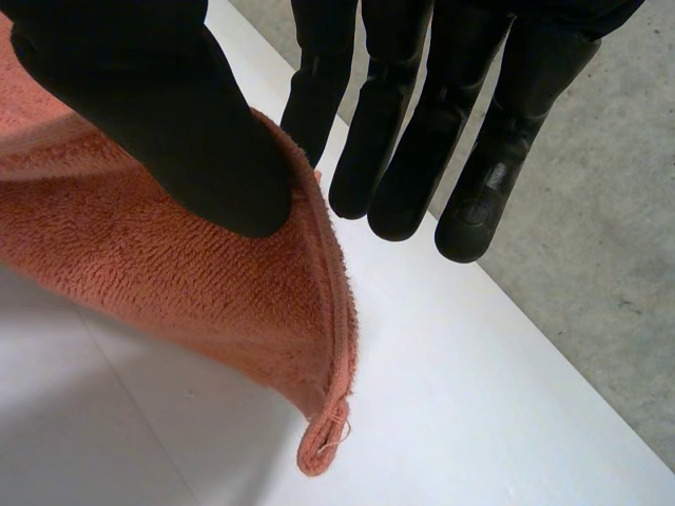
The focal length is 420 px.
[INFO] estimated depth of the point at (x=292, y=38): 71.7 cm
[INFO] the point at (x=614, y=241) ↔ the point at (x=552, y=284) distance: 9.3 cm
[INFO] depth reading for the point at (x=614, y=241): 53.3 cm
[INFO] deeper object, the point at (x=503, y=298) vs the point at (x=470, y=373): the point at (x=503, y=298)
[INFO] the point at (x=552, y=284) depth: 57.7 cm
